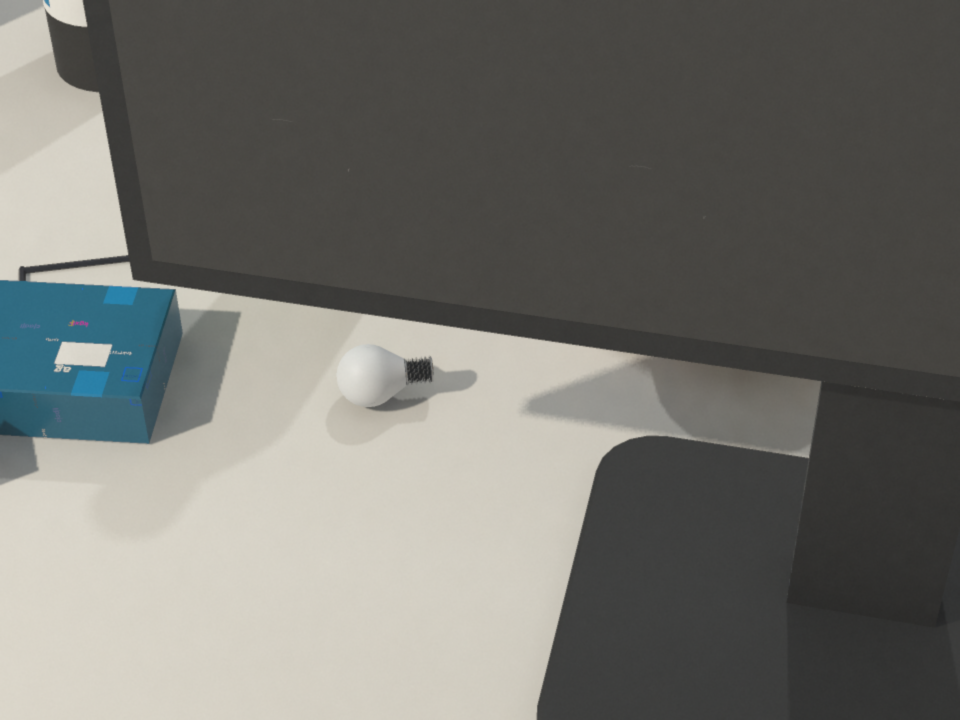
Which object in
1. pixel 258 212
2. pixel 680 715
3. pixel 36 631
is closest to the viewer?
pixel 258 212

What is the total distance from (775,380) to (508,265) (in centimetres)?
23.5

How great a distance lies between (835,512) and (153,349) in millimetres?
295

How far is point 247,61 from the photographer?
575mm

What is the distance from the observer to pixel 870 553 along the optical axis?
67.5 centimetres

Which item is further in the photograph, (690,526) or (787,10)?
(690,526)

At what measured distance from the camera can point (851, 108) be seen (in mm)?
537

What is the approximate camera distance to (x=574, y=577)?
28.09 inches

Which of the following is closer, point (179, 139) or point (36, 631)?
point (179, 139)

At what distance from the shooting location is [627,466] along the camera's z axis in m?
0.756

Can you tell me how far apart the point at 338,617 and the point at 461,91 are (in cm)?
23.8

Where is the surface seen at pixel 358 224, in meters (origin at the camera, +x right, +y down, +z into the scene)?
(-0.040, -0.044, 0.610)

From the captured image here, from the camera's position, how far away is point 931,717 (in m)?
0.665

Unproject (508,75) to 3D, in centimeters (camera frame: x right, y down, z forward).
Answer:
(0.8, -8.5, 55.6)

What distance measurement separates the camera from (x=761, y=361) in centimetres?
61.1

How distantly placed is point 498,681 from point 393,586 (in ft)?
0.200

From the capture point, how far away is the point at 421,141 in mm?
581

